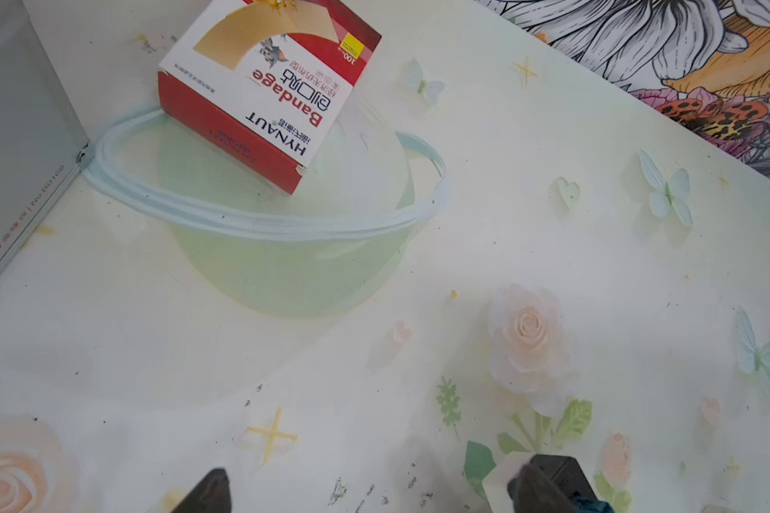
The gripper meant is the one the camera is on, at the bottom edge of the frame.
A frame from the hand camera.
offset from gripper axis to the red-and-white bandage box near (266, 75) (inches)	2.9 to the left, 3.2 up
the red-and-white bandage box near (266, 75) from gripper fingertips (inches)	9.8
